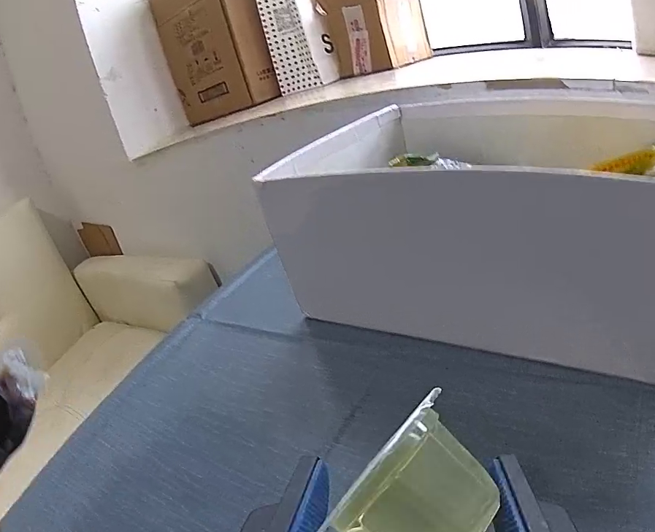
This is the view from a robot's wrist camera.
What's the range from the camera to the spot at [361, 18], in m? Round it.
Seen from the camera, the spot at [361, 18] lies at a depth of 0.80 metres.

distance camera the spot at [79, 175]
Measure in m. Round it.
The camera's distance to the spot at [79, 175] comes out to 1.10 metres.

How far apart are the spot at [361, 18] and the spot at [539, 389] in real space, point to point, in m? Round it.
As the crow flies, the spot at [361, 18] to the spot at [539, 389] is 0.81 metres.

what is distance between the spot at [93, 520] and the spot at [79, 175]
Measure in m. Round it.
As the crow flies, the spot at [93, 520] to the spot at [79, 175] is 1.09 metres.

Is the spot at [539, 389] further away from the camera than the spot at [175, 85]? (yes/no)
No

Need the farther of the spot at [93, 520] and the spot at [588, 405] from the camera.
When the spot at [93, 520] and the spot at [588, 405] are compared by camera distance, the farther is the spot at [93, 520].

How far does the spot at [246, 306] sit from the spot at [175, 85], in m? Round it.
The spot at [175, 85] and the spot at [246, 306] are 0.80 metres apart.

